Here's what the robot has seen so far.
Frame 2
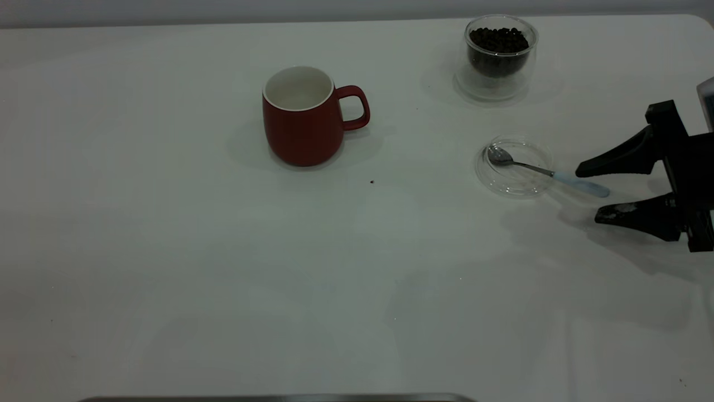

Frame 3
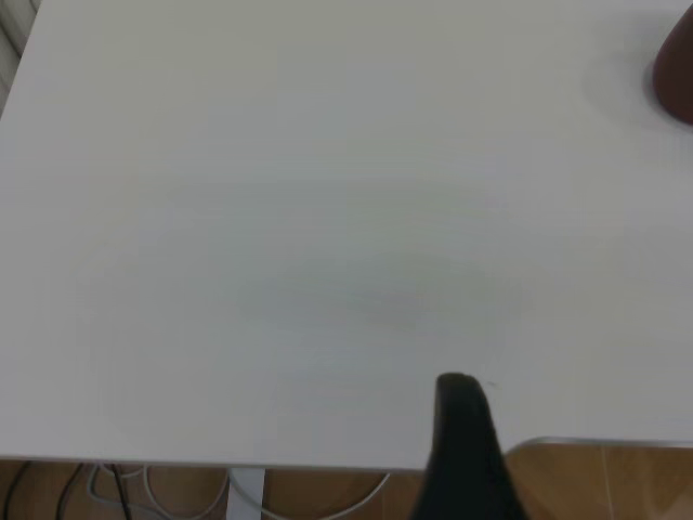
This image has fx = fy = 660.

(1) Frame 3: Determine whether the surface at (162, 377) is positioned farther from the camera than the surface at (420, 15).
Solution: No.
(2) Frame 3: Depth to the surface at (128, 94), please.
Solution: 59.5 cm.
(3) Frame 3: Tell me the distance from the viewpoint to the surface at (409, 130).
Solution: 56.9 cm.
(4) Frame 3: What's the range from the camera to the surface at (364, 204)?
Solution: 54.0 cm.
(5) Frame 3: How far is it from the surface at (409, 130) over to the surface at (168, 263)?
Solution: 23.0 cm.
